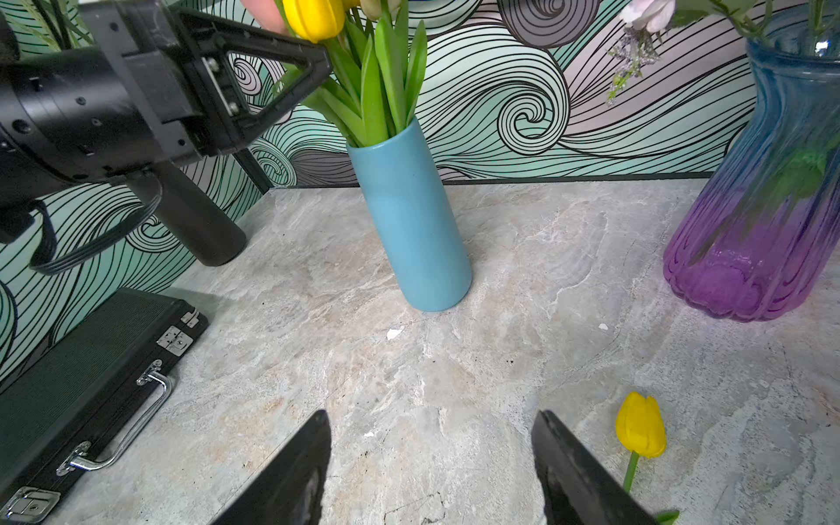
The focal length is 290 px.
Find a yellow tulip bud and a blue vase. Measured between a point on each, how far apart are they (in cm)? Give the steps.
Yellow tulip bud: pixel (316, 17), depth ≈ 18.3 cm
Blue vase: pixel (395, 168), depth ≈ 26.5 cm
Difference in the image plane ≈ 7.6 cm
Depth difference = 26.5 - 18.3 = 8.2 cm
Distance = √(difference in the image plane² + depth difference²) = √(7.6² + 8.2²) = 11.2 cm
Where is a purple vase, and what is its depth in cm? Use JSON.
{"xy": [754, 241], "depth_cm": 24.2}
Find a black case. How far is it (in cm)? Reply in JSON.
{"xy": [109, 358], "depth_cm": 41.3}
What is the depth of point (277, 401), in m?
0.375
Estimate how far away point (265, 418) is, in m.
0.364
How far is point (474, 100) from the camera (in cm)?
50.7
